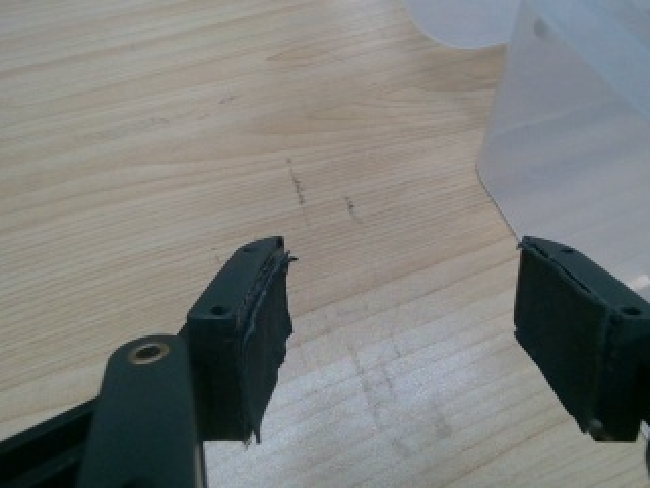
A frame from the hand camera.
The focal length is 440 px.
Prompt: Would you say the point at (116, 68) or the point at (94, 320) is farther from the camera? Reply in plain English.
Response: The point at (116, 68) is the more distant one.

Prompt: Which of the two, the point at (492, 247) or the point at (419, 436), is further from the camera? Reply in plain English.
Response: Farther: the point at (492, 247)

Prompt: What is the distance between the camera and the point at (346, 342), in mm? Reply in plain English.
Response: The depth is 171 millimetres.

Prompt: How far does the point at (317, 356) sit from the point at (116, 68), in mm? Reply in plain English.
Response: Roughly 213 millimetres in a straight line.

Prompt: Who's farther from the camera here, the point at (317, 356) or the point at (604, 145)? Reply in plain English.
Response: The point at (317, 356) lies farther out.

